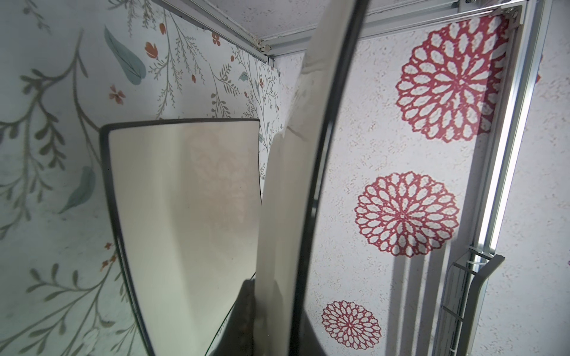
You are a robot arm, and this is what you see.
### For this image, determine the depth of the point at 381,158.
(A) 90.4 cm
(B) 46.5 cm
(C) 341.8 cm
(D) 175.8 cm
B

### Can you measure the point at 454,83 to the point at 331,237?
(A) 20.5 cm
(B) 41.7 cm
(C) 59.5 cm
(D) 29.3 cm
B

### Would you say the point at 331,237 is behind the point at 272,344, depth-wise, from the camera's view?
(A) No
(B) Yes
B

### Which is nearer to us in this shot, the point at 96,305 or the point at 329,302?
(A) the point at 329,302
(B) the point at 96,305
B

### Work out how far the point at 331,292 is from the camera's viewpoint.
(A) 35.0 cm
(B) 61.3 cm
B

